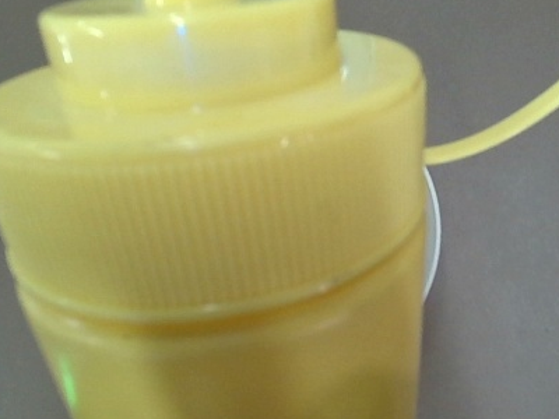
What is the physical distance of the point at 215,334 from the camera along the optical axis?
0.062 meters

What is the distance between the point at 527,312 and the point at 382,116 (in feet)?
0.585

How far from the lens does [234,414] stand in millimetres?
67

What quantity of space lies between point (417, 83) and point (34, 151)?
32.1 cm

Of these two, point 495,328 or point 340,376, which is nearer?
point 340,376

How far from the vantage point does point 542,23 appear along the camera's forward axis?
0.358 m

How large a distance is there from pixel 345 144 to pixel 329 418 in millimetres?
37

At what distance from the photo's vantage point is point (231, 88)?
7.1 centimetres

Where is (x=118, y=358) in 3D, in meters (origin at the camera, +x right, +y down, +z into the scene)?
(-0.019, 0.018, 0.065)

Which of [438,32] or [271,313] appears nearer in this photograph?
[271,313]

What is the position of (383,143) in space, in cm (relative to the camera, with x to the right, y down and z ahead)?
(4.6, -2.9, 23.8)

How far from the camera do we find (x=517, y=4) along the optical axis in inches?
14.36

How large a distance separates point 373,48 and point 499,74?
0.291 feet

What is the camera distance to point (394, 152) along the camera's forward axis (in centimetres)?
24.1

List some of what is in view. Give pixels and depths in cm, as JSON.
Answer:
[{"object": "bottle", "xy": [206, 250], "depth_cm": 6.0}]

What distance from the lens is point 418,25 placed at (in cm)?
38.4

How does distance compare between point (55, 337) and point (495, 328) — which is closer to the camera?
point (55, 337)

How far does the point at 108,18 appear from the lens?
0.064 meters
